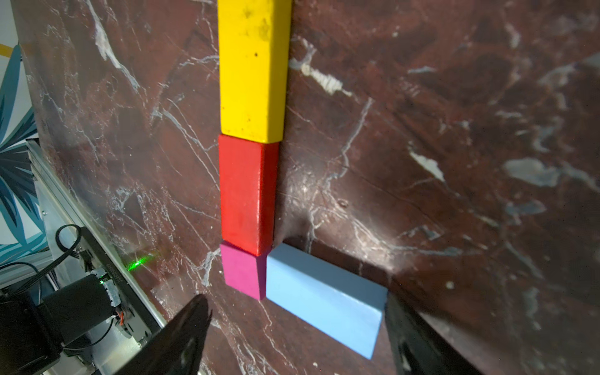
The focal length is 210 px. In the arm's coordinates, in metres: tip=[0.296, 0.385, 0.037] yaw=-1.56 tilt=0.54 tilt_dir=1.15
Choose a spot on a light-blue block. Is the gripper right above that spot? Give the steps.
Light-blue block: pixel (324, 305)
Spot straight below the gripper: (307, 288)
Gap right in the image ≈ 0.009 m
Gap up in the image ≈ -0.005 m
Image right, in the arm's axes = (cos(yaw), sin(yaw)) = (cos(-1.56), sin(-1.56)) = (0.011, -1.000)
Image up, in the arm's axes = (-sin(yaw), cos(yaw)) = (1.000, 0.011)
Move = gap right * image right + gap up * image up = 0.009 * (0.011, -1.000) + (-0.005) * (1.000, 0.011) = (-0.005, -0.009) m
Goal = tip + move = (0.296, 0.385) + (-0.005, -0.009) = (0.291, 0.376) m
Length of the move = sqrt((-0.005)^2 + (-0.009)^2) = 0.010 m
Lined up (within 0.02 m)? 0.010 < 0.02, so yes
